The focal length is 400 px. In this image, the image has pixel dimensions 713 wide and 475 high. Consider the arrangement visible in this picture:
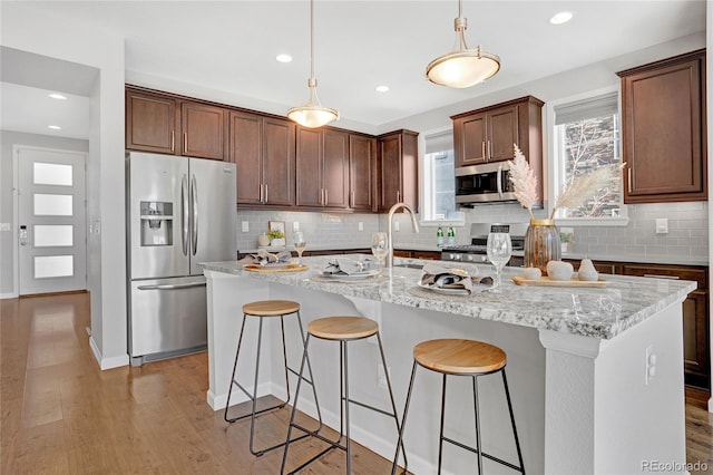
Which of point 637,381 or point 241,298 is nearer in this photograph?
point 637,381

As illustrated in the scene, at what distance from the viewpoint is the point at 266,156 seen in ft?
14.8

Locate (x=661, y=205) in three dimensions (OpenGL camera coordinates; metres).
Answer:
(2.58, 0.27, -3.36)

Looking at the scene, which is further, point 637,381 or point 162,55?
point 162,55

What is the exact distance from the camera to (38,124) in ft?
19.3

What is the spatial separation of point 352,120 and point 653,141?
143 inches

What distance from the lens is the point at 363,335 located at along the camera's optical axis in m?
1.65

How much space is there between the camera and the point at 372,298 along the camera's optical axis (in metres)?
1.37

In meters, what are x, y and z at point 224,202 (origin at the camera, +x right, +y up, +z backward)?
(-1.27, 0.34, -3.83)

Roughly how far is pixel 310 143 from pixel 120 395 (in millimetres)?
3324

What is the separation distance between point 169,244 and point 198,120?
132 cm

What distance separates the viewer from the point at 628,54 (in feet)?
11.6

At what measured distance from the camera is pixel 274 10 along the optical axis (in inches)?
112

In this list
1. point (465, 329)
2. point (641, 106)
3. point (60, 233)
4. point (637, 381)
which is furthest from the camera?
point (60, 233)

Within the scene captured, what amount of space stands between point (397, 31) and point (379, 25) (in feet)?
0.61

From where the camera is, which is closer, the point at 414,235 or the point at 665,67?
the point at 665,67

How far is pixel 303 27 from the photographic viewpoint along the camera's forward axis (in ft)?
10.1

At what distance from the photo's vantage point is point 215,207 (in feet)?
12.4

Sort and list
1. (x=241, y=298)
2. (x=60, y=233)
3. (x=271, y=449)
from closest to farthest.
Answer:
(x=271, y=449) < (x=241, y=298) < (x=60, y=233)

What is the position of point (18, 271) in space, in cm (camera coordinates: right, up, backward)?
(-542, -54, -637)

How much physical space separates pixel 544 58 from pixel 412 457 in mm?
3558

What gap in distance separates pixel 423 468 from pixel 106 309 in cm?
285

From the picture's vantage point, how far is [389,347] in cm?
193
